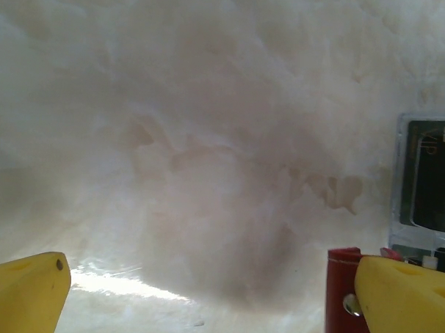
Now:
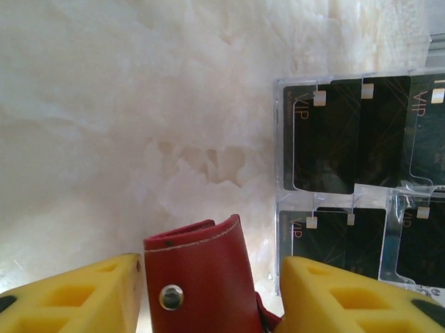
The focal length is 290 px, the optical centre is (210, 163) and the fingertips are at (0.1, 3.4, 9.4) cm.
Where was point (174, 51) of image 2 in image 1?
[311, 92]
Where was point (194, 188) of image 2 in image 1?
[313, 210]
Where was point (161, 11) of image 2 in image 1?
[304, 60]
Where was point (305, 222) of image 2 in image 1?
[421, 261]
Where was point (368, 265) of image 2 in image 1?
out of view
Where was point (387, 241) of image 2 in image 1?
out of view
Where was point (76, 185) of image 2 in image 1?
[228, 198]
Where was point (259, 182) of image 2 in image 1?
[373, 212]
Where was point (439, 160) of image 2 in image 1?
out of view
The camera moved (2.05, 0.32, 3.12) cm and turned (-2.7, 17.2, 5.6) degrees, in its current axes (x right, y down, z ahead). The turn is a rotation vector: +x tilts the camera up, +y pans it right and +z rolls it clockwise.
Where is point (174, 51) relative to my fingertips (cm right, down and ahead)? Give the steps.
Same point in image 1: (311, 92)
Lens distortion: small
With the camera's turn undone = (311, 92) rotated by (2.7, -17.2, -5.6) degrees = (213, 76)
Shift in x = 213 - 174 = 39 px
Pixels from centre = 213 - 210 = 3 px
Depth = (focal length * move right - pixels from centre * move ahead) / shift = (290 * 2.05 - 3 * 3.12) / 39 = (594.5 - 9.36) / 39 = 585.14 / 39 = 15.0 cm
Right of the camera = (x - centre x) * depth / focal length = (174 - 210) * 15.0 / 290 = -1.9 cm
Down from the camera = (y - centre y) * depth / focal length = (51 - 163) * 15.0 / 290 = -5.8 cm
From the fingertips = (right, down, depth) - fingertips = (-1.9, -5.8, 15.0) - (0.1, 3.4, 9.4) = (-2.0, -9.2, 5.6) cm
Would closing now pinch that exact spot? no
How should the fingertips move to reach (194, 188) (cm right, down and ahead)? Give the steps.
Same point in image 1: (313, 210)
Lens distortion: small
With the camera's turn undone = (313, 210) rotated by (2.7, -17.2, -5.6) degrees = (225, 188)
Shift in x = 225 - 194 = 31 px
Pixels from centre = 225 - 210 = 15 px
Depth = (focal length * move right - pixels from centre * move ahead) / shift = (290 * 2.05 - 15 * 3.12) / 31 = (594.5 - 46.8) / 31 = 547.7 / 31 = 17.7 cm
Right of the camera = (x - centre x) * depth / focal length = (194 - 210) * 17.7 / 290 = -1.0 cm
Down from the camera = (y - centre y) * depth / focal length = (188 - 163) * 17.7 / 290 = 1.5 cm
From the fingertips = (right, down, depth) - fingertips = (-1.0, 1.5, 17.7) - (0.1, 3.4, 9.4) = (-1.1, -1.9, 8.3) cm
Would closing now pinch that exact spot? no
